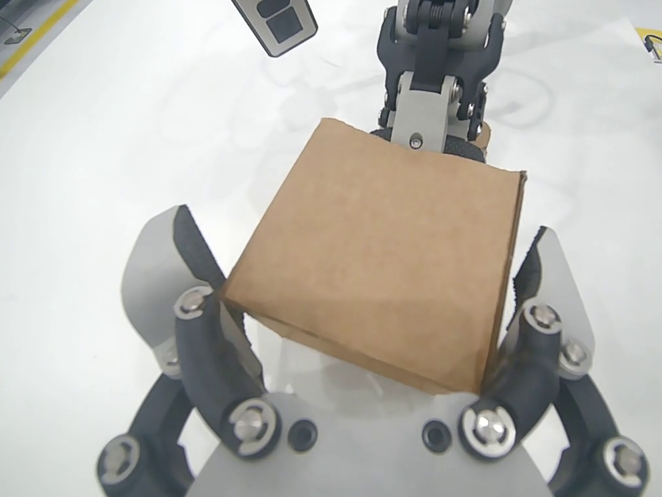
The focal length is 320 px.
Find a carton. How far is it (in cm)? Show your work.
Location: (381, 256)
Edge pixels: (270, 204), (504, 294)
Apparent span = sqrt((504 - 270)^2 + (294 - 204)^2) = 251 px
Real span: about 7.9 cm
Depth = focal length * real span / apparent span = 320 * 7.9 / 251 = 10.1 cm
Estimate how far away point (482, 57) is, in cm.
11.7
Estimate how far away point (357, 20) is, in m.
0.303
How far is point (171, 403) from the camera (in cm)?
7.1
